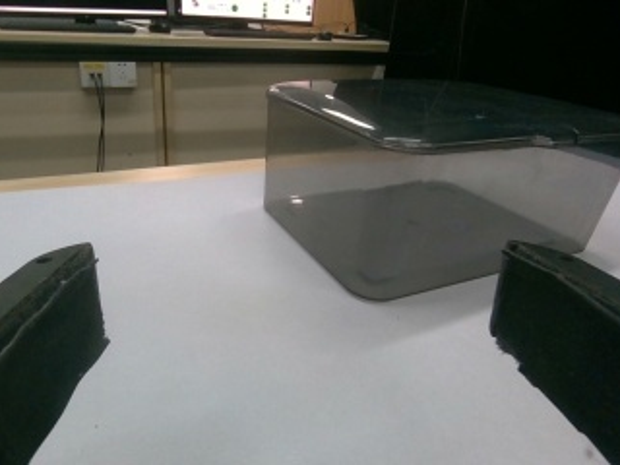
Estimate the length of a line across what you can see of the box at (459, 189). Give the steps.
True span ~ 25.3 cm
Edge pixels: (264, 189), (613, 189)
Span in the image = 613 - 264 = 349 px
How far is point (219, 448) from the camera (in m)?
0.16
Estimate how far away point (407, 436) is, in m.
0.17
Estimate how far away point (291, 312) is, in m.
0.24
